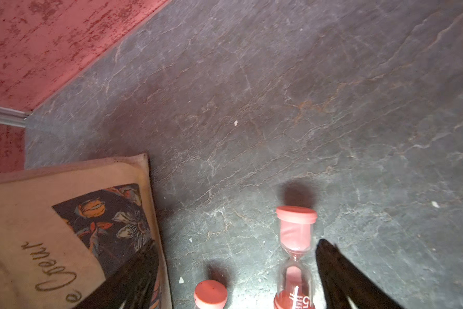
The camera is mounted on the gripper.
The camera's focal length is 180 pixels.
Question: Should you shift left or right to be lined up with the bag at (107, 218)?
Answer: left

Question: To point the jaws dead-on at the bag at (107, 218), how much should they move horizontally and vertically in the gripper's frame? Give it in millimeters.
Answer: 162 millimeters to the left and 80 millimeters down

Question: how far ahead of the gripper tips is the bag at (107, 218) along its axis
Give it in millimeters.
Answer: about 100 millimeters

